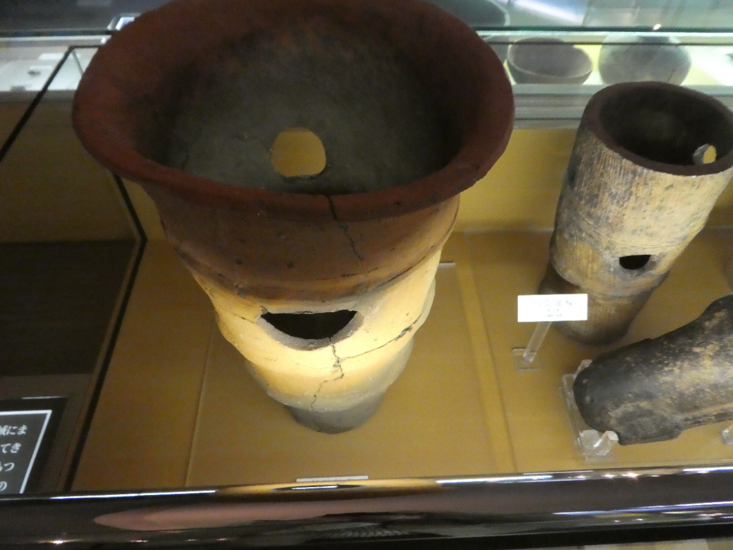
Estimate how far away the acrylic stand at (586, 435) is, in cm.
78.2
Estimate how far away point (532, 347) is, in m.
0.794
